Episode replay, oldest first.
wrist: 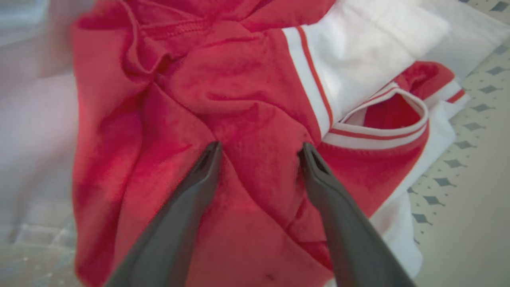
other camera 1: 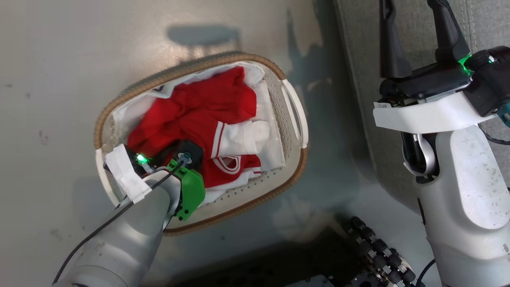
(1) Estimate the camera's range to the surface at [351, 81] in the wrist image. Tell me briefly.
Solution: Somewhere near 12.3cm.
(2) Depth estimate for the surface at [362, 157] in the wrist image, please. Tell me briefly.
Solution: Approximately 12.1cm.
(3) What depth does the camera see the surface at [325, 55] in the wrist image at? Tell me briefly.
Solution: Close to 12.3cm.
